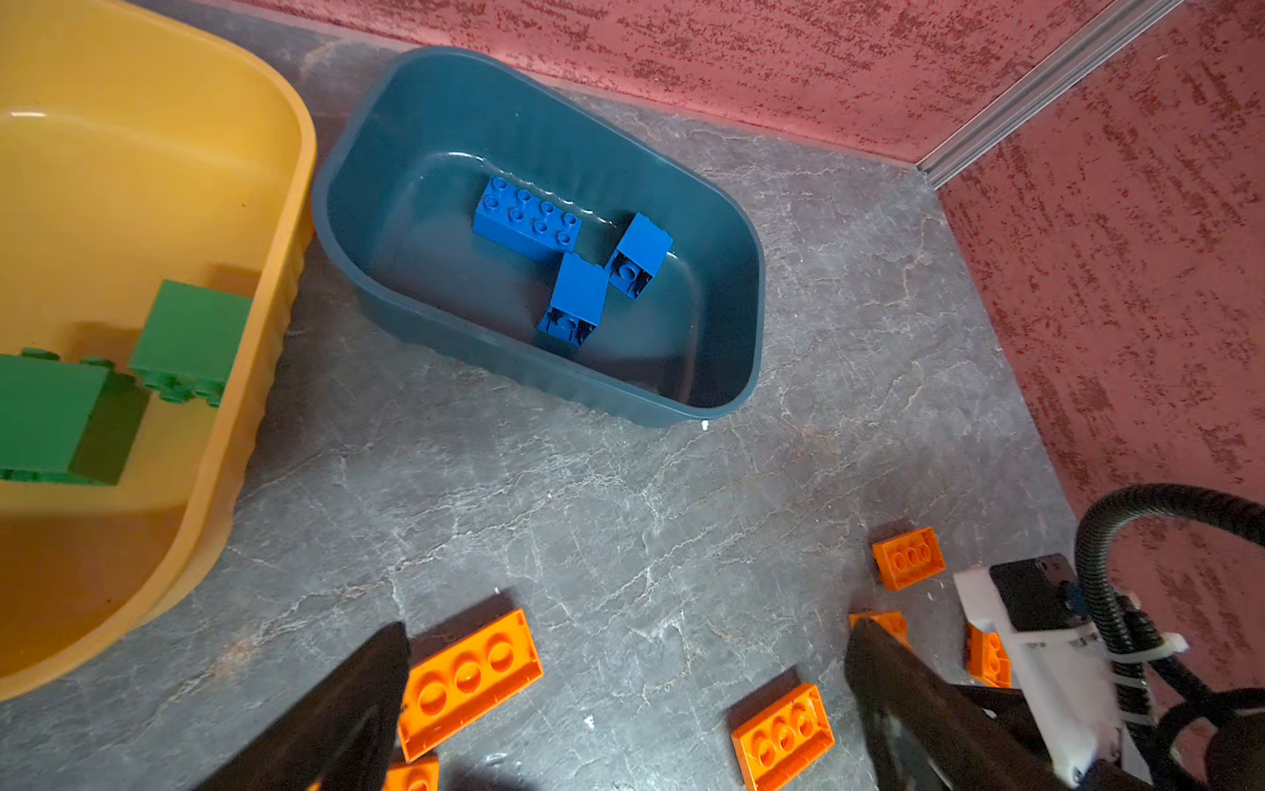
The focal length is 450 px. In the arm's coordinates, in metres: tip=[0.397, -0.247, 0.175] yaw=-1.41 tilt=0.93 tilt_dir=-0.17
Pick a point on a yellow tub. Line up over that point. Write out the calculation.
Yellow tub: at (160, 138)
Going straight down, the gripper lands at: (502, 618)
Offset right in the picture ~ -0.194 m
Offset up in the picture ~ 0.214 m
Picture right, in the arm's axes = (cos(yaw), sin(yaw)) = (cos(-1.41), sin(-1.41)) = (0.160, -0.987)
Picture up, in the arm's axes = (-sin(yaw), cos(yaw)) = (0.987, 0.160)
Move = offset right * picture right + offset up * picture up = -0.194 * (0.160, -0.987) + 0.214 * (0.987, 0.160) = (0.180, 0.226) m
Target = tip + move = (0.397, -0.247) + (0.180, 0.226) = (0.577, -0.021) m
Length of the move = sqrt(0.180**2 + 0.226**2) = 0.289 m
Already lined up (within 0.02 m)? 0.289 >= 0.02, so no
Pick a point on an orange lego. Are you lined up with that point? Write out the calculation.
Orange lego: at (463, 682)
Going straight down, the gripper lands at: (502, 618)
Offset right in the picture ~ -0.015 m
Offset up in the picture ~ -0.025 m
Picture right, in the arm's axes = (cos(yaw), sin(yaw)) = (cos(-1.41), sin(-1.41)) = (0.160, -0.987)
Picture up, in the arm's axes = (-sin(yaw), cos(yaw)) = (0.987, 0.160)
Move = offset right * picture right + offset up * picture up = -0.015 * (0.160, -0.987) + (-0.025) * (0.987, 0.160) = (-0.027, 0.011) m
Target = tip + move = (0.397, -0.247) + (-0.027, 0.011) = (0.370, -0.236) m
Length of the move = sqrt((-0.027)**2 + 0.011**2) = 0.029 m
Lined up (within 0.02 m)? 0.029 >= 0.02, so no
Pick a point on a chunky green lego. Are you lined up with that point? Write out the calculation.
Chunky green lego: at (191, 336)
Going straight down, the gripper lands at: (502, 618)
Offset right in the picture ~ -0.142 m
Offset up in the picture ~ 0.105 m
Picture right, in the arm's axes = (cos(yaw), sin(yaw)) = (cos(-1.41), sin(-1.41)) = (0.160, -0.987)
Picture up, in the arm's axes = (-sin(yaw), cos(yaw)) = (0.987, 0.160)
Move = offset right * picture right + offset up * picture up = -0.142 * (0.160, -0.987) + 0.105 * (0.987, 0.160) = (0.081, 0.157) m
Target = tip + move = (0.397, -0.247) + (0.081, 0.157) = (0.478, -0.090) m
Length of the move = sqrt(0.081**2 + 0.157**2) = 0.177 m
Lined up (within 0.02 m)? 0.177 >= 0.02, so no
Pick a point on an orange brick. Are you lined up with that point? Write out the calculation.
Orange brick: at (906, 556)
Going straight down, the gripper lands at: (502, 618)
Offset right in the picture ~ 0.305 m
Offset up in the picture ~ 0.034 m
Picture right, in the arm's axes = (cos(yaw), sin(yaw)) = (cos(-1.41), sin(-1.41)) = (0.160, -0.987)
Picture up, in the arm's axes = (-sin(yaw), cos(yaw)) = (0.987, 0.160)
Move = offset right * picture right + offset up * picture up = 0.305 * (0.160, -0.987) + 0.034 * (0.987, 0.160) = (0.082, -0.296) m
Target = tip + move = (0.397, -0.247) + (0.082, -0.296) = (0.479, -0.543) m
Length of the move = sqrt(0.082**2 + (-0.296)**2) = 0.307 m
Lined up (within 0.02 m)? 0.307 >= 0.02, so no
